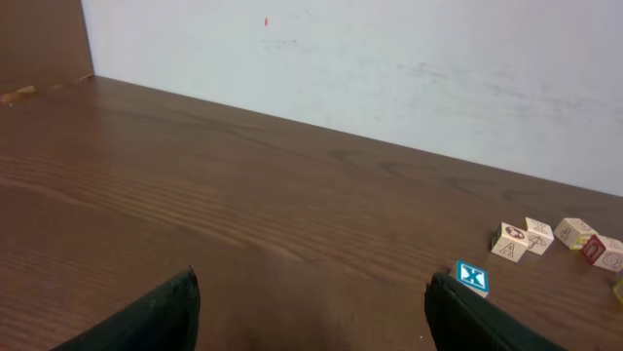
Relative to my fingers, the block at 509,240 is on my right.
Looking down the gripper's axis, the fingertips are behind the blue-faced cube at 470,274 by 6.3 inches.
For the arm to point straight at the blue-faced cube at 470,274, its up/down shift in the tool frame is 5.8 inches down.
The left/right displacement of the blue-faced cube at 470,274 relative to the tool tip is 6.0 inches to the right.
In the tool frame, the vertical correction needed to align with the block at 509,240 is 6.2 inches down.
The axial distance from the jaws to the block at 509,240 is 8.9 inches.
